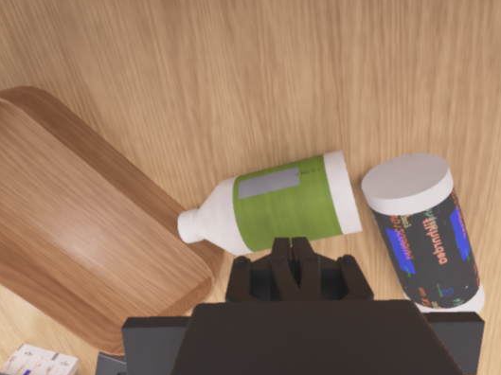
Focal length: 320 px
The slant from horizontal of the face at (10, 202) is 0 degrees.
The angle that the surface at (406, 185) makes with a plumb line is 0 degrees.
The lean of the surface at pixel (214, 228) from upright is 52 degrees.
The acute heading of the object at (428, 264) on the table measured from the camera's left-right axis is 63 degrees.
